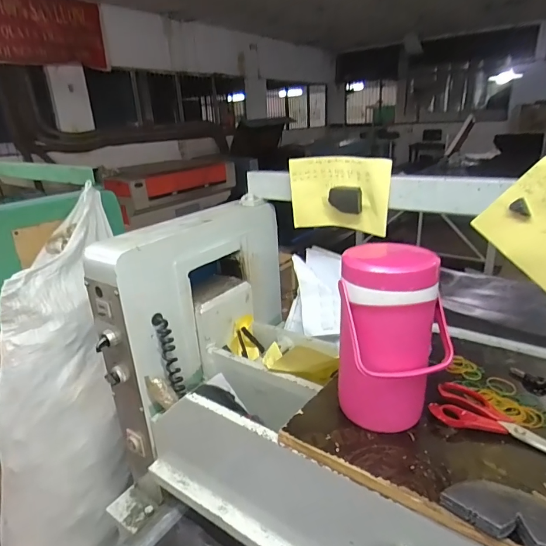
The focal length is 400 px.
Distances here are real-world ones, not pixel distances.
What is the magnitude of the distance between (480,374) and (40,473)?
107.0cm

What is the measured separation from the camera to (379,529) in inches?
19.64

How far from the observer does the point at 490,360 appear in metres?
0.700

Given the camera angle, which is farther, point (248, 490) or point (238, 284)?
point (238, 284)

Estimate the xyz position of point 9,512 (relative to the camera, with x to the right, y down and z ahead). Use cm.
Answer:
(-73.0, 66.6, 109.9)

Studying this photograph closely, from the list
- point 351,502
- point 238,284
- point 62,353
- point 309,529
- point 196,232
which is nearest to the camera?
point 351,502

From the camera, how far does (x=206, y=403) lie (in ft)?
2.067

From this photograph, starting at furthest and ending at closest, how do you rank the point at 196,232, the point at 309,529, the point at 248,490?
the point at 196,232 > the point at 248,490 > the point at 309,529

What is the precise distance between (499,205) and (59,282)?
99.7 cm

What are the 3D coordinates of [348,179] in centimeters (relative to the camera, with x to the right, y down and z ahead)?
(15.6, -19.2, 81.7)

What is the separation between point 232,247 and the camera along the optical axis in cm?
88.6

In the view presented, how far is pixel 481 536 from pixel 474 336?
45.6 centimetres

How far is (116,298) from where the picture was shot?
0.671m

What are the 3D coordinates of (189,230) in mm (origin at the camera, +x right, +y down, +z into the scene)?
(-159, -81, 754)

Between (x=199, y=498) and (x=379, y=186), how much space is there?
0.666m

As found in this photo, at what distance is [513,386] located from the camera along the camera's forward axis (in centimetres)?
61.5

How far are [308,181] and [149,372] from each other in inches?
19.62

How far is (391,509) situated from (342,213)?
0.549 metres

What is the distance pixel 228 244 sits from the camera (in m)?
0.872

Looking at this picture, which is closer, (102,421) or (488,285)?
(102,421)

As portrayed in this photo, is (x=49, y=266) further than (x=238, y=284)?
Yes

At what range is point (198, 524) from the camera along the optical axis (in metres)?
0.753

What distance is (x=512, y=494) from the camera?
1.341 ft
